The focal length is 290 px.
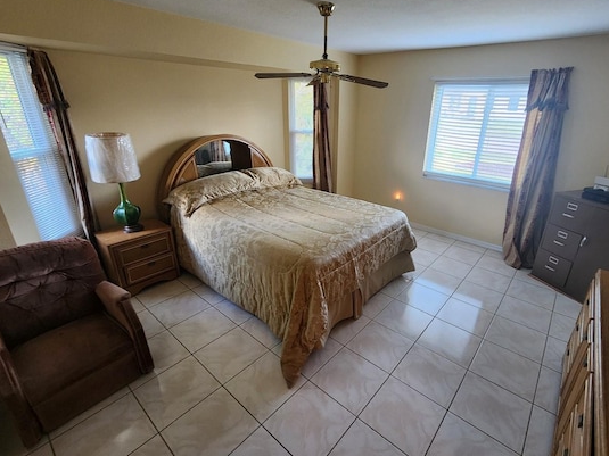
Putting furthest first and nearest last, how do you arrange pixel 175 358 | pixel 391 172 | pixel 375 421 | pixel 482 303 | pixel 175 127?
pixel 391 172, pixel 175 127, pixel 482 303, pixel 175 358, pixel 375 421

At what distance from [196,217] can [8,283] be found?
1266mm

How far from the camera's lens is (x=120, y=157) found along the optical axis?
2.41 meters

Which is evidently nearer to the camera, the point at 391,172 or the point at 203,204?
the point at 203,204

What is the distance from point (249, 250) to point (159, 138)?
5.55ft

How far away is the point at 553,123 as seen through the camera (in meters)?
2.62

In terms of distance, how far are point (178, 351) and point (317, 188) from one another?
2.57 meters

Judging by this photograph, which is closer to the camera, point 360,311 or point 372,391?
point 372,391

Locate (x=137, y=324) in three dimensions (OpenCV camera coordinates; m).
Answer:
(-1.00, 0.58, 1.86)

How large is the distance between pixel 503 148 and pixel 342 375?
120 inches

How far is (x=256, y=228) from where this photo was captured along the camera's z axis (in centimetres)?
241

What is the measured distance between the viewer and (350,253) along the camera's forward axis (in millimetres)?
2156

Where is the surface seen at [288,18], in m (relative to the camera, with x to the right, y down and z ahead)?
(-0.12, -1.69, 2.30)

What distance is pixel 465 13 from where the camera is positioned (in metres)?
1.96

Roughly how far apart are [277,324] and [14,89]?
246 cm

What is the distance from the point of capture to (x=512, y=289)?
2743 millimetres

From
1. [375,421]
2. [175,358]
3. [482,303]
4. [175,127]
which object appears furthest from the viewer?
[175,127]

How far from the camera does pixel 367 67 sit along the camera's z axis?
13.0ft

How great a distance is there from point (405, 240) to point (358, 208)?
0.56 metres

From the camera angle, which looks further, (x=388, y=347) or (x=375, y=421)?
(x=388, y=347)

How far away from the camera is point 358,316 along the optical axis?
8.01 feet

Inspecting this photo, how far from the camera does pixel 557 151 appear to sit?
106 inches

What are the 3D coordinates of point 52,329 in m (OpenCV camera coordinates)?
(-1.50, 0.61, 1.90)
